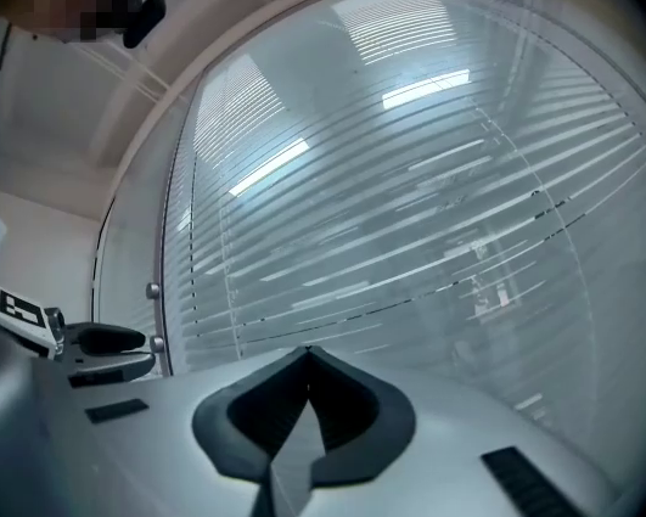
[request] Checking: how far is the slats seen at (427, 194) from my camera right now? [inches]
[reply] around 6.2 inches
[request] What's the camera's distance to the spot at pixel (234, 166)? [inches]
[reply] around 10.7 inches
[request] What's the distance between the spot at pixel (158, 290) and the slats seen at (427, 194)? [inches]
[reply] around 16.7 inches
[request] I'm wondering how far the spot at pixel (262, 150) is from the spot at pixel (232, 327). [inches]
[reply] around 10.4 inches
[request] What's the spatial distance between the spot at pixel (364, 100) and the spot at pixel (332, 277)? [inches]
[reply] around 9.5 inches
